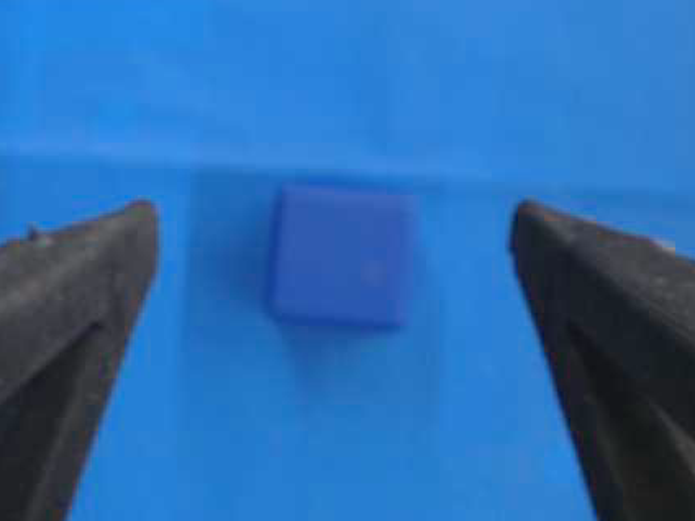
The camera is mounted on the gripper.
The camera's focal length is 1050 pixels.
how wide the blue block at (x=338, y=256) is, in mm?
The true width of the blue block at (x=338, y=256) is 41 millimeters.
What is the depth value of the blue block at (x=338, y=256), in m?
The distance from the camera to the blue block at (x=338, y=256) is 0.289 meters.
